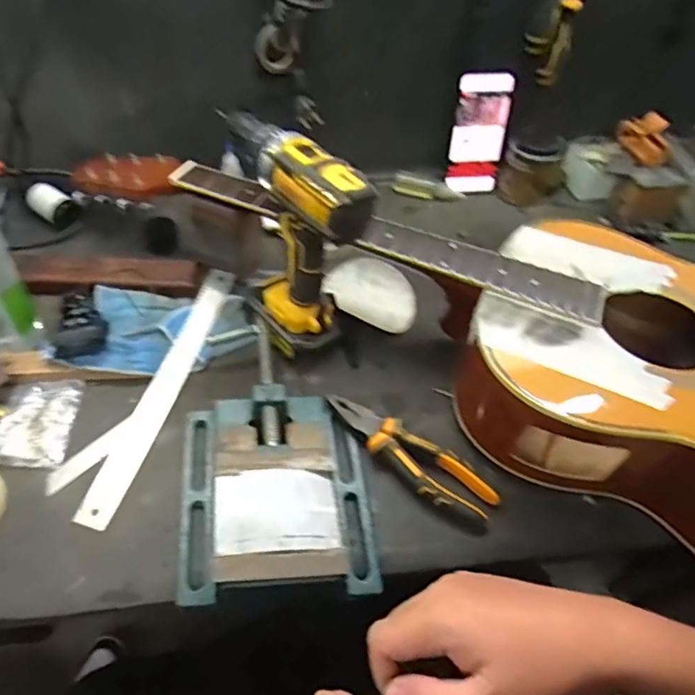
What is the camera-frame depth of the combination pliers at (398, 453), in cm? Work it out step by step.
Edges: (327, 395), (495, 506)
Real size across the line of sight ≈ 18.9 cm
Apparent size = √((495 − 327)² + (506 − 395)²) = 201 px
Focal length ≈ 540 px
Distance = focal length × real size ÷ apparent size = 540 × 18.9 ÷ 201 = 50.8 cm
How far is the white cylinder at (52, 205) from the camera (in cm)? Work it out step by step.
Edges: (27, 189), (75, 218)
Real size across the line of sight ≈ 7.7 cm
Apparent size = √((75 − 27)² + (218 − 189)²) = 56 px
Distance = focal length × real size ÷ apparent size = 540 × 7.7 ÷ 56 = 74.2 cm
